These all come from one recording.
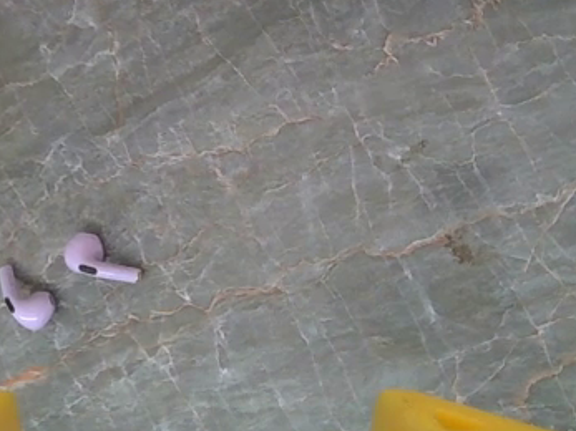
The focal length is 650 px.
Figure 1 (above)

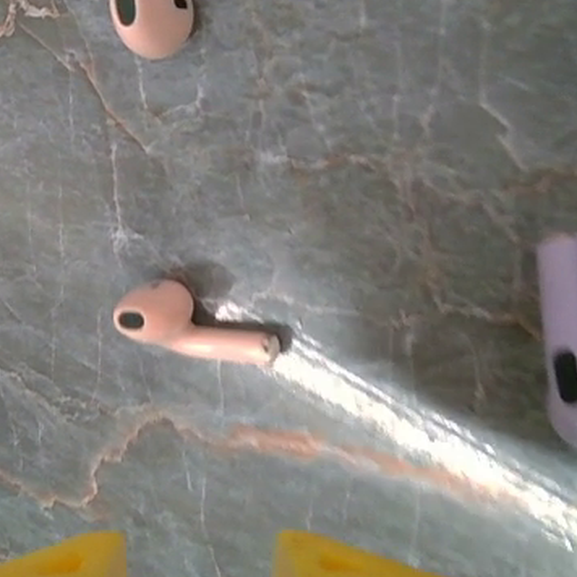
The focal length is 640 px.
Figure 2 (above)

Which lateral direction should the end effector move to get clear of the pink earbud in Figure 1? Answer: right
